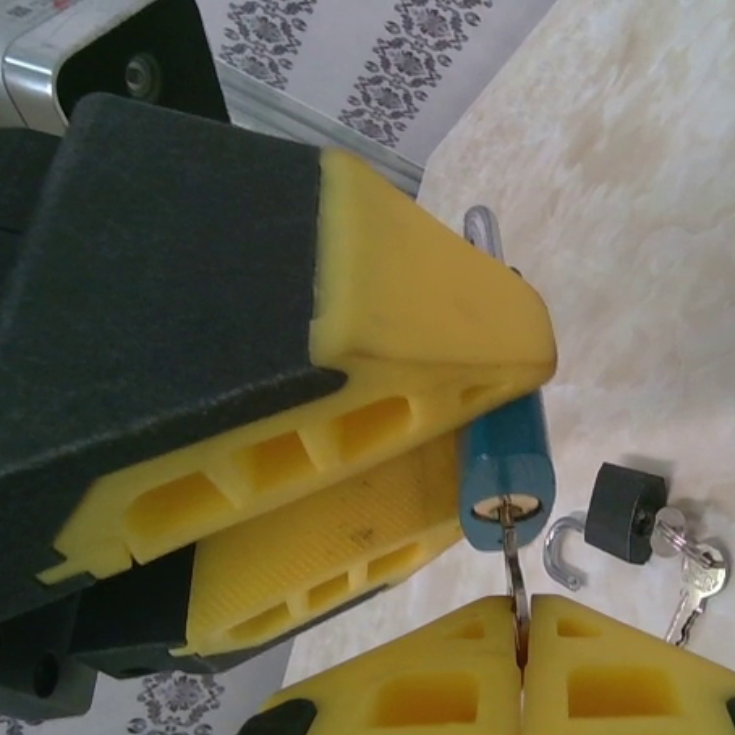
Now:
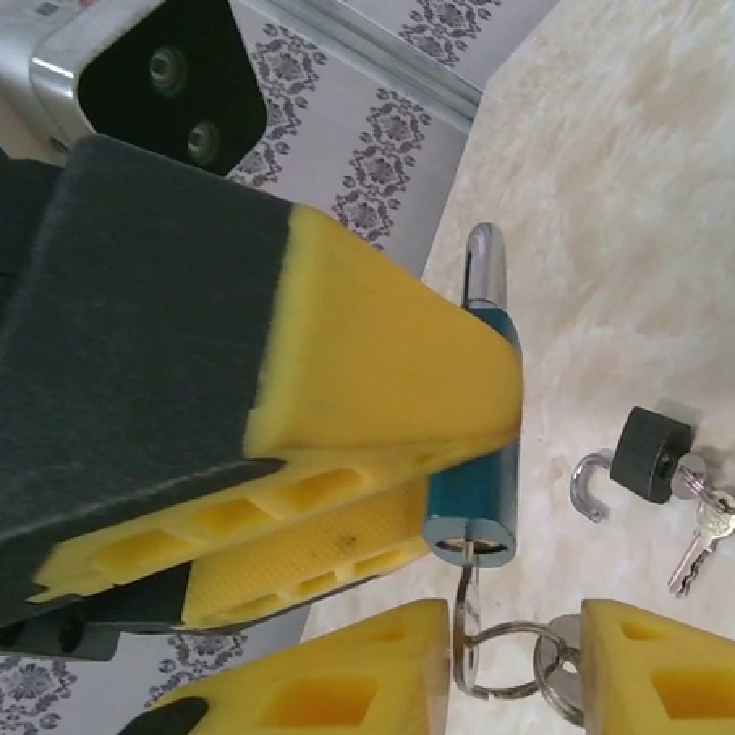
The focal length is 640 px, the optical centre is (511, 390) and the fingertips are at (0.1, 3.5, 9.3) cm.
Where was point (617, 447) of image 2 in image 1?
[589, 507]
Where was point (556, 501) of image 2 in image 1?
[529, 570]
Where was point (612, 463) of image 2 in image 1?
[586, 525]
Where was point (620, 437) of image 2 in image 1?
[592, 497]
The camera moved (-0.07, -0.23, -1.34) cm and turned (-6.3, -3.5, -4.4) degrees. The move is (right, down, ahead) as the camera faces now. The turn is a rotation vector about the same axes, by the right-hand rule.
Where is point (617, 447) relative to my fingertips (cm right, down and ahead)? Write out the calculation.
In image 1: (589, 507)
Lens distortion: small
Without the rotation = (589, 507) rotated by (6.3, 3.5, 4.4) degrees = (621, 443)
Parallax in x = 621 − 617 = 4 px, too small to triangulate
Depth by eye ≈ 25.5 cm
Right of the camera = (x − centre x) × depth ÷ focal length = (617 − 511) × 25.5 ÷ 640 = 4.2 cm
Down from the camera = (y − centre y) × depth ÷ focal length = (447 − 390) × 25.5 ÷ 640 = 2.3 cm
From the fingertips = (right, down, depth) − fingertips = (4.2, 2.3, 25.5) − (0.1, 3.5, 9.3) = (4.1, -1.2, 16.2) cm
Would the fingertips close on that exact spot? no
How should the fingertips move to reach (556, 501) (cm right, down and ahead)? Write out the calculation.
In image 1: (529, 570)
Lens distortion: small
Without the rotation = (529, 570) rotated by (6.3, 3.5, 4.4) degrees = (556, 499)
Parallax in y = 499 − 501 = -2 px, too small to triangulate
Depth by eye ≈ 30.6 cm
Right of the camera = (x − centre x) × depth ÷ focal length = (556 − 511) × 30.6 ÷ 640 = 2.2 cm
Down from the camera = (y − centre y) × depth ÷ focal length = (501 − 390) × 30.6 ÷ 640 = 5.3 cm
From the fingertips = (right, down, depth) − fingertips = (2.2, 5.3, 30.6) − (0.1, 3.5, 9.3) = (2.1, 1.8, 21.3) cm
Would the fingertips close on that exact spot? no
